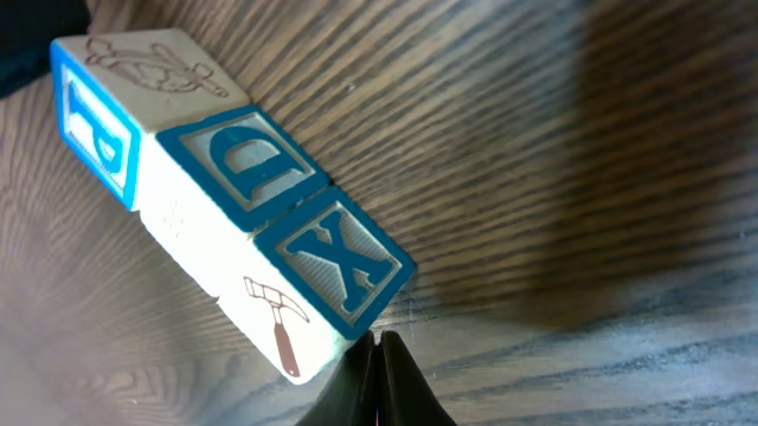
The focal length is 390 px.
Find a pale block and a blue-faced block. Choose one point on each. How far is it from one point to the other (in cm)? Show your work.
Pale block: pixel (140, 83), depth ≈ 8.4 cm
Blue-faced block: pixel (325, 244), depth ≈ 8.6 cm
Offset across the image ≈ 5.4 cm
Depth offset = 8.6 − 8.4 = 0.2 cm
Straight-line distance = √(offset across the image² + depth offset²) = √(5.4² + 0.2²) = 5.4 cm
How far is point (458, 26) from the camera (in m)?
0.07
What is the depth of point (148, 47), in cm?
9.2
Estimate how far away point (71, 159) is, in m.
0.18
